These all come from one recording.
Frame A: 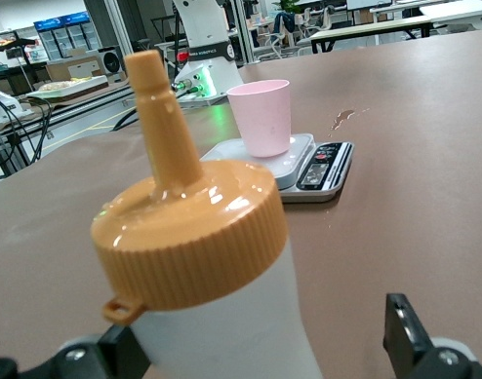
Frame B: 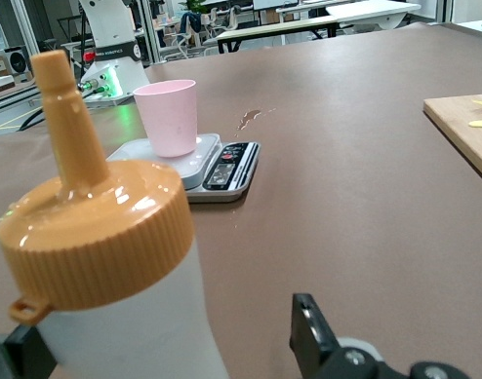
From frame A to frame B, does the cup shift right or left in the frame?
Left
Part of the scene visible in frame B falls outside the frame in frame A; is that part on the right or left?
Right
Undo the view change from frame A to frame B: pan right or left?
Left
